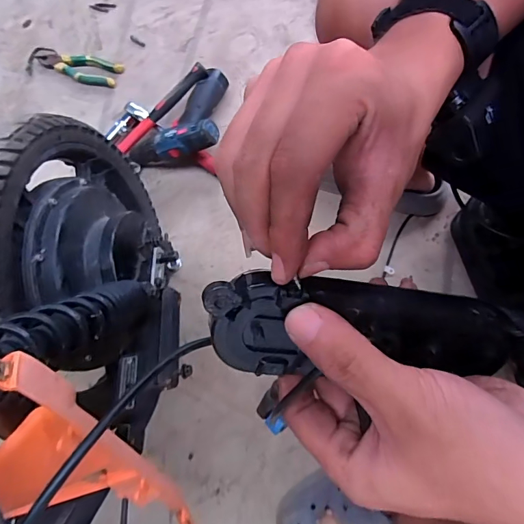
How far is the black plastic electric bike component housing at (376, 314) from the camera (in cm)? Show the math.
Edges: (208, 322), (517, 324)
Actual size ≈ 14.1 cm
Size in the image = √((517 − 208)² + (324 − 322)²) = 309 px
Focal length ≈ 410 px
Depth = focal length × actual size / size in the image = 410 × 14.1 / 309 = 18.7 cm
